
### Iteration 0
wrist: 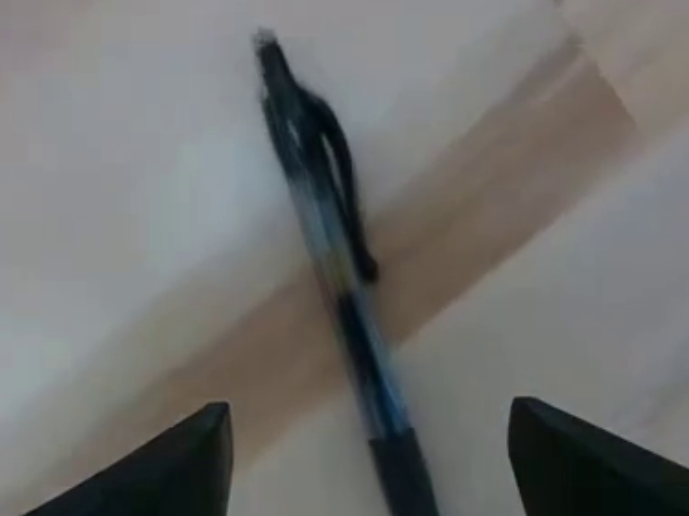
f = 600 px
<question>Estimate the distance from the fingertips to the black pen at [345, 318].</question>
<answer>1.3 inches</answer>

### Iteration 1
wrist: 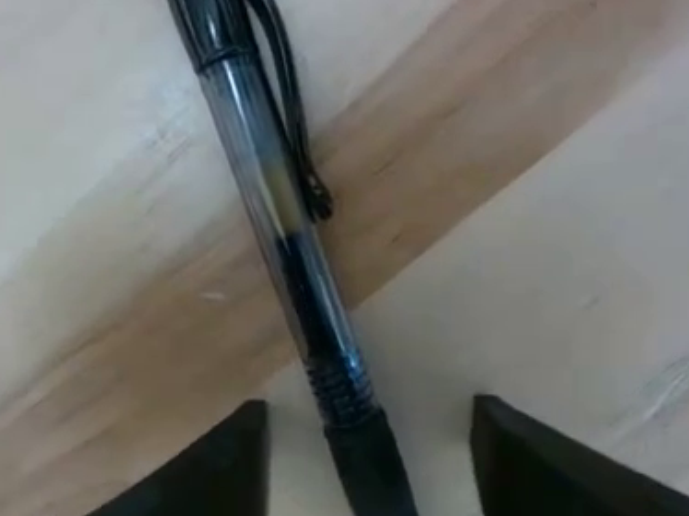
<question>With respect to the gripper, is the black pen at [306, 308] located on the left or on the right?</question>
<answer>left</answer>

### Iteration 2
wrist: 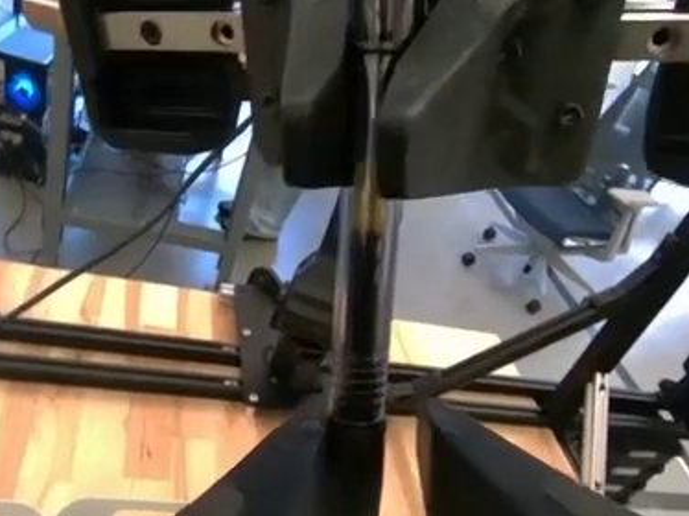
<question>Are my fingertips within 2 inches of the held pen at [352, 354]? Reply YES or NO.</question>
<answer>YES</answer>

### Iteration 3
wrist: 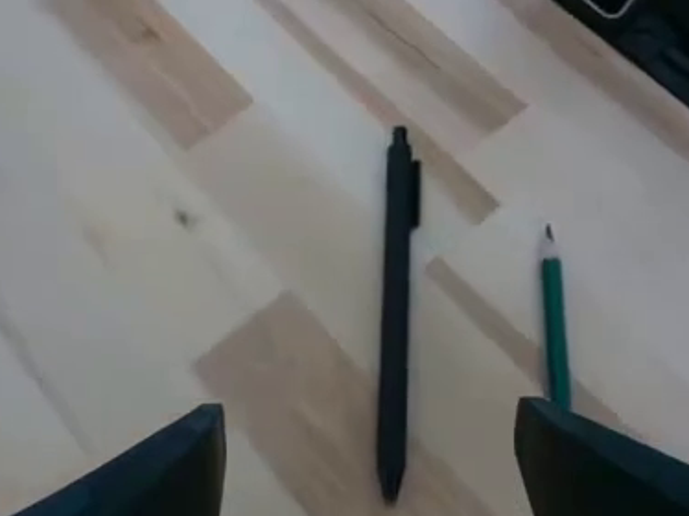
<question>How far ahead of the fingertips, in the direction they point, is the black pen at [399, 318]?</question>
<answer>4.2 inches</answer>
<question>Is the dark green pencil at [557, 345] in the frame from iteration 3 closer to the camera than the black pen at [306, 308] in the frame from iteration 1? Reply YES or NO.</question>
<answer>NO</answer>
